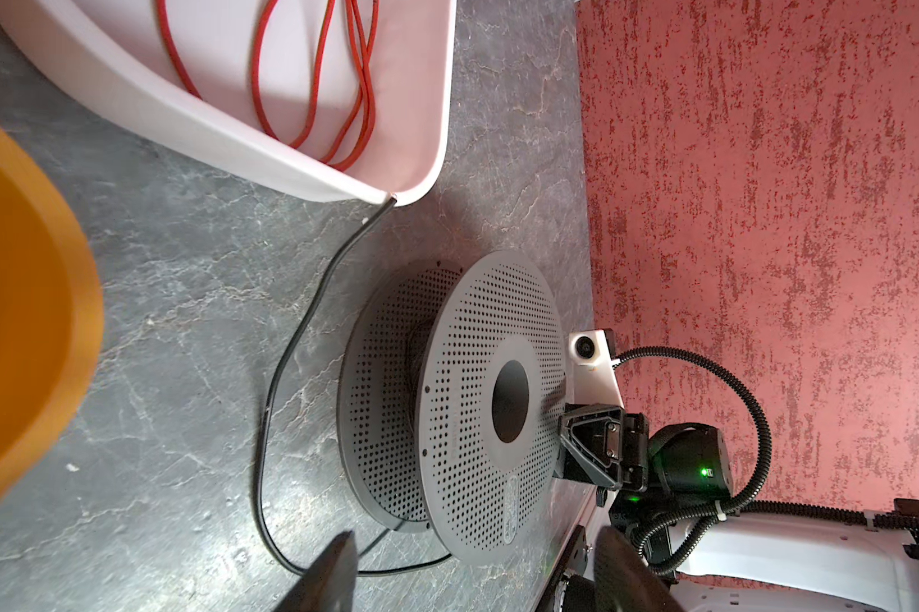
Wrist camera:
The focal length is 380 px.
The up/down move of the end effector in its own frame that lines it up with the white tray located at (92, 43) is 0.11 m up.
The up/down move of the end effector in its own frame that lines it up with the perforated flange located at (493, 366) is 0.04 m down.
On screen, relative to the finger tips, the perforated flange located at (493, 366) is higher.
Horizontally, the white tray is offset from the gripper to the left.
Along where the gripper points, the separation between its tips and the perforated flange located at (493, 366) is 0.15 m.
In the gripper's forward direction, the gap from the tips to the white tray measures 0.05 m.
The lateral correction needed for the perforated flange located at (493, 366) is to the right.
